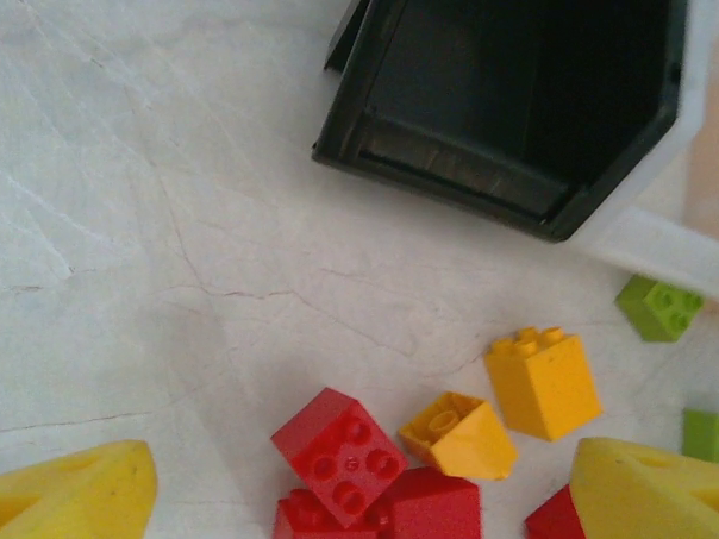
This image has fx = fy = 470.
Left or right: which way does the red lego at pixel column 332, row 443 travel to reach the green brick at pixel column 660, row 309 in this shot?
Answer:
right
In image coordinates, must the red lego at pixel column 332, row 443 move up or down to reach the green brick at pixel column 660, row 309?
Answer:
up
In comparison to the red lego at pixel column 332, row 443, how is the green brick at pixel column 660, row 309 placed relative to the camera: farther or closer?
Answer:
farther
